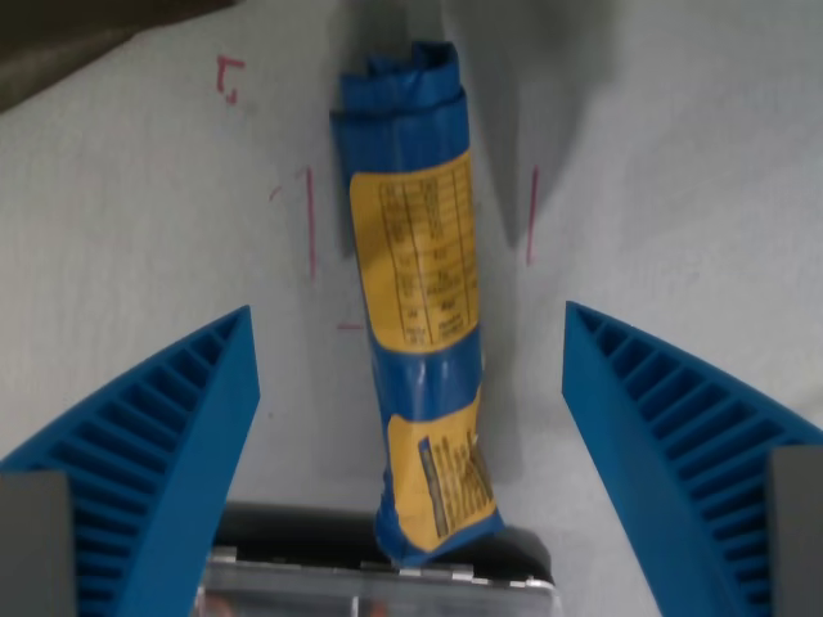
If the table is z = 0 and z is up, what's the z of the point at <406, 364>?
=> 33 mm
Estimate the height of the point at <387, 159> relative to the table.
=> 34 mm
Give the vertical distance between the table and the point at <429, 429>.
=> 34 mm
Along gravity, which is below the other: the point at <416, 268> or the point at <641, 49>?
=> The point at <641, 49>
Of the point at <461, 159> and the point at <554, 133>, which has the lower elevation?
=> The point at <554, 133>
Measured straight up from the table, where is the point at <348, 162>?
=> 25 mm
